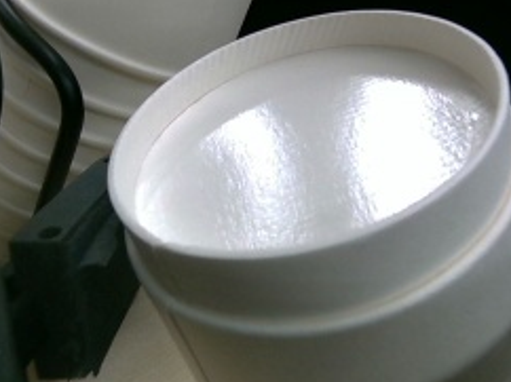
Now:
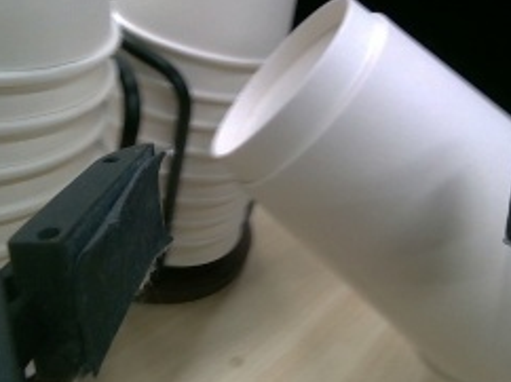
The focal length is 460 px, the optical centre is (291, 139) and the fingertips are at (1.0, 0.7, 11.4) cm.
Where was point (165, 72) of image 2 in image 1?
[52, 70]
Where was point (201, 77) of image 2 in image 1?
[102, 81]
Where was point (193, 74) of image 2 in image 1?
[90, 77]
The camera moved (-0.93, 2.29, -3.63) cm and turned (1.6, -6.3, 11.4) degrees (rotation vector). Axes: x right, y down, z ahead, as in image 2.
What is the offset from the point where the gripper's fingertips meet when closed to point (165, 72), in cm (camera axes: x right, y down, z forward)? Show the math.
In image 1: (52, 70)
Lens distortion: small
Corrected for the turn = (52, 70) rotated by (-1.6, 6.3, -11.4) degrees = (106, 127)
Disparity in x = 106 − 165 = -59 px
Pixels from centre = 106 − 291 = -185 px
Depth = (focal length × move right − pixels from centre × move ahead) ÷ disparity = (460 × (-0.93) − (-185) × (-3.63)) ÷ (-59) = (-427.8 − 671.55) ÷ (-59) = -1099.35 ÷ (-59) = 18.6 cm
Right of the camera = (x − centre x) × depth ÷ focal length = (165 − 291) × 18.6 ÷ 460 = -5.1 cm
Down from the camera = (y − centre y) × depth ÷ focal length = (72 − 139) × 18.6 ÷ 460 = -2.7 cm
From the fingertips = (right, down, depth) − fingertips = (-5.1, -2.7, 18.6) − (1.0, 0.7, 11.4) = (-6.1, -3.4, 7.2) cm
Between the fingers? no
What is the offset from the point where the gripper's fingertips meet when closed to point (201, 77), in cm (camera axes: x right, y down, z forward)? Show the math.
In image 1: (102, 81)
Lens distortion: small
Corrected for the turn = (102, 81) rotated by (-1.6, 6.3, -11.4) degrees = (153, 128)
Disparity in y = 128 − 77 = 51 px
Pixels from centre = 128 − 139 = -11 px
Depth = (focal length × move down − pixels from centre × move ahead) ÷ disparity = (460 × 2.29 − (-11) × (-3.63)) ÷ 51 = (1053.4 − 39.93) ÷ 51 = 1013.47 ÷ 51 = 19.9 cm
Right of the camera = (x − centre x) × depth ÷ focal length = (201 − 291) × 19.9 ÷ 460 = -3.9 cm
Down from the camera = (y − centre y) × depth ÷ focal length = (77 − 139) × 19.9 ÷ 460 = -2.7 cm
From the fingertips = (right, down, depth) − fingertips = (-3.9, -2.7, 19.9) − (1.0, 0.7, 11.4) = (-4.9, -3.4, 8.5) cm
Between the fingers? no
